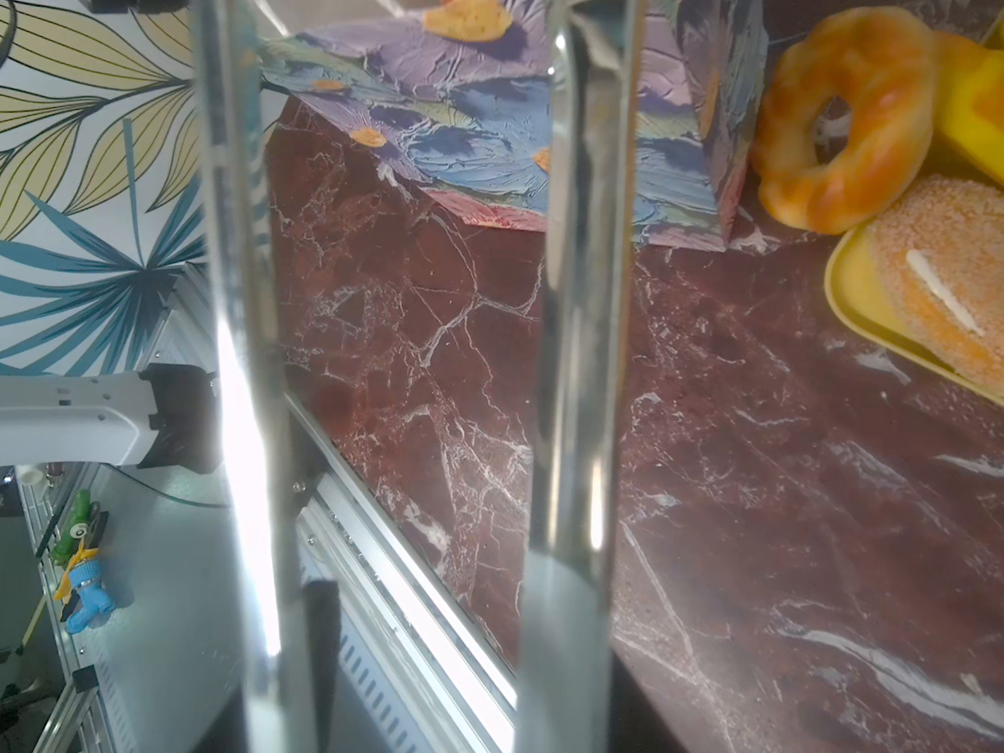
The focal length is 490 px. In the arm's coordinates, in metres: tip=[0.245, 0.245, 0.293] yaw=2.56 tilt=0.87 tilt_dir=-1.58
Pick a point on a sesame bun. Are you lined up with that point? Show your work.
Sesame bun: pixel (989, 279)
Spot straight below the gripper: (664, 499)
Error right in the picture: about 0.152 m
Error up in the picture: about 0.100 m
Picture right, in the arm's axes = (cos(yaw), sin(yaw)) = (cos(2.56), sin(2.56)) = (-0.836, 0.549)
Picture up, in the arm's axes = (-sin(yaw), cos(yaw)) = (-0.549, -0.836)
Move = error right * picture right + error up * picture up = 0.152 * (-0.836, 0.549) + 0.100 * (-0.549, -0.836) = (-0.182, 0.000) m
Goal = tip + move = (0.245, 0.245) + (-0.182, 0.000) = (0.063, 0.245) m
Length of the move = sqrt((-0.182)^2 + 0.000^2) = 0.182 m
Lined up (within 0.02 m)? 0.182 >= 0.02, so no
